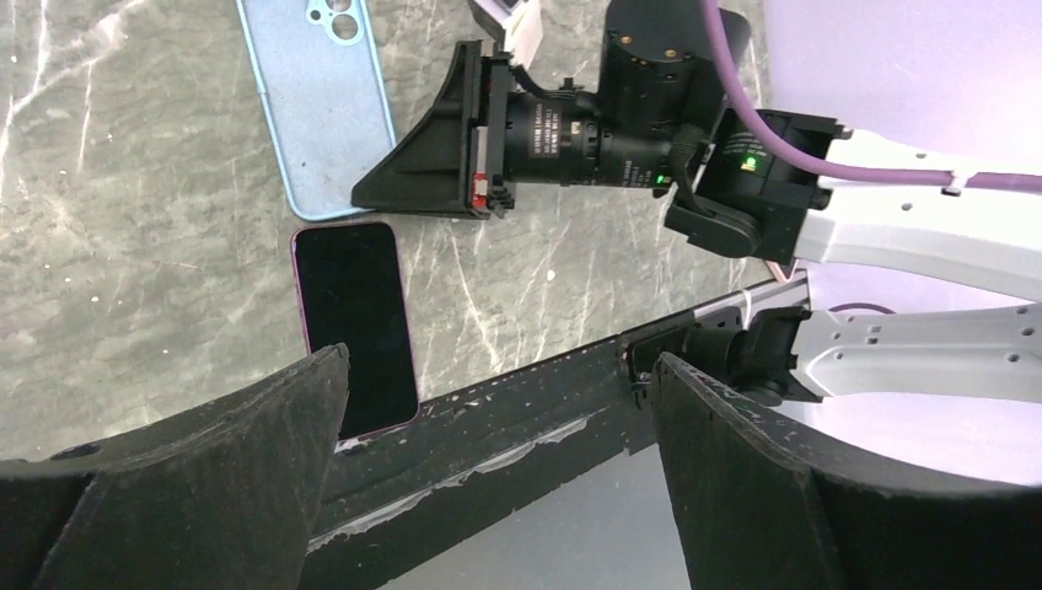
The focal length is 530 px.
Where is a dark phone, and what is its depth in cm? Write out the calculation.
Pixel: (345, 255)
Edge pixels: (340, 227), (371, 433)
Size in the image = sqrt((371 - 340)^2 + (433 - 227)^2) = 208 px
True size: about 14.6 cm
Distance from the camera = focal length * true size / size in the image = 530 * 14.6 / 208 = 37.2 cm
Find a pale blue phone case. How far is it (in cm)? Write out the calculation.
Pixel: (312, 55)
Edge pixels: (265, 114), (382, 86)
Size in the image = sqrt((382 - 265)^2 + (114 - 86)^2) = 120 px
True size: about 8.4 cm
Distance from the camera = focal length * true size / size in the image = 530 * 8.4 / 120 = 37.1 cm
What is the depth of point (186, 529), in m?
0.078
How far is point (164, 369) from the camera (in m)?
0.307
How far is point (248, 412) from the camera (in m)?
0.096
